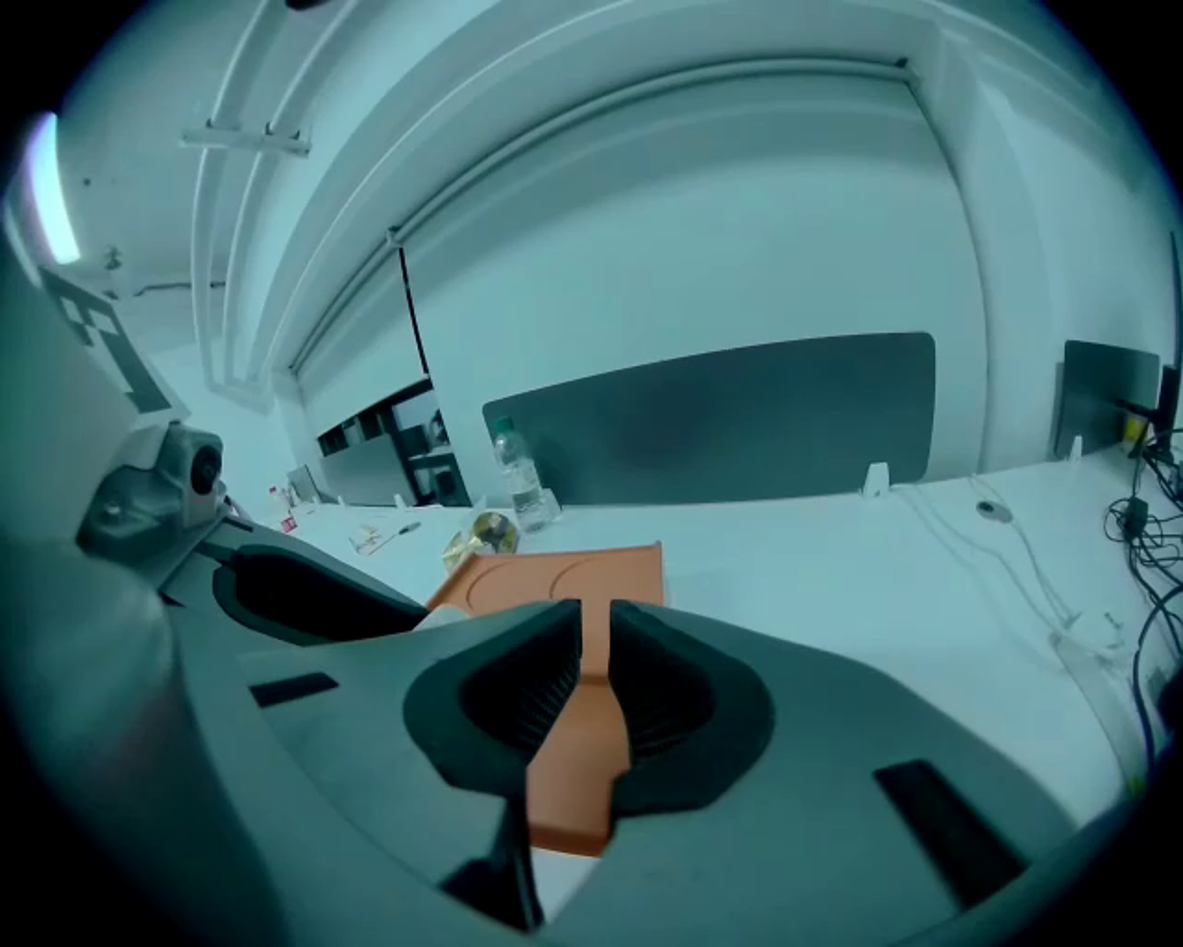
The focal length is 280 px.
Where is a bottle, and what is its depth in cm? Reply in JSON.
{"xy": [511, 448], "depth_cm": 48.5}
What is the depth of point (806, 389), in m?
0.341
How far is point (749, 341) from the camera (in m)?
0.560
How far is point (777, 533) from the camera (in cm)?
35.4
